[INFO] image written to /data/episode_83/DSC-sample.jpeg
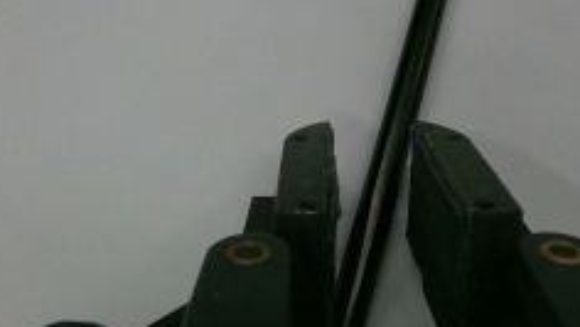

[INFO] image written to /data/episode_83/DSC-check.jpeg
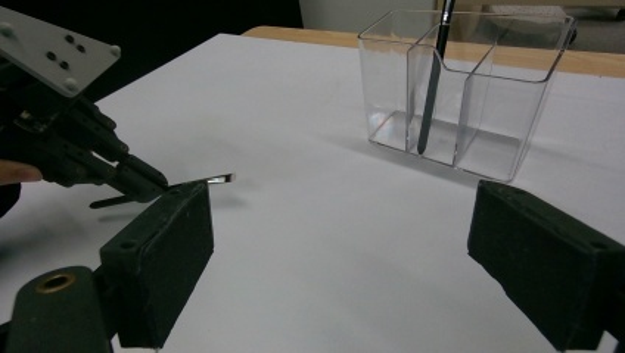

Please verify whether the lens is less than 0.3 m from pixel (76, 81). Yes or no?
yes

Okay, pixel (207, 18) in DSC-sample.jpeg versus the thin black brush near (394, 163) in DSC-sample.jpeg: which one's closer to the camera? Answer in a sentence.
The closer one is the thin black brush near (394, 163) in DSC-sample.jpeg.

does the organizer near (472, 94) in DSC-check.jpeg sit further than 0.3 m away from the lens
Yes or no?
no

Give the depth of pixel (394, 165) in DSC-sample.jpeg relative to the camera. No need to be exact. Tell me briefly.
Roughly 0.10 m from the viewpoint.

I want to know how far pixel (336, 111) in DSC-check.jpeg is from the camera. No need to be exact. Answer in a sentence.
The depth is 0.36 m.

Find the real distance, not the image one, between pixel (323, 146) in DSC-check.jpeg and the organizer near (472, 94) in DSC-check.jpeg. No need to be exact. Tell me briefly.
Approximately 0.14 m.

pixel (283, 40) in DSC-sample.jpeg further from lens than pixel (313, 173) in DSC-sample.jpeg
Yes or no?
yes

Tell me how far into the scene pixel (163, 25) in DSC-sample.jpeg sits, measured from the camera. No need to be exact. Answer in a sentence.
The depth is 0.14 m.

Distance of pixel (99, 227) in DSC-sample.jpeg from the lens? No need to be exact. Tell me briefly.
About 0.12 m.

